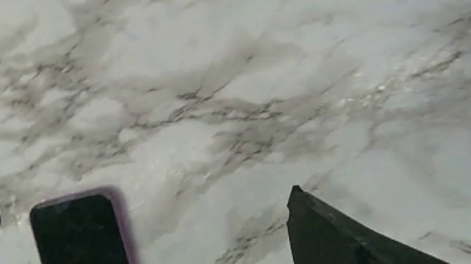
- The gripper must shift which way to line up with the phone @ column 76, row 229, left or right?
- Looks like left.
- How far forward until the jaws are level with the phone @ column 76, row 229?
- 10.8cm in the pointing direction.
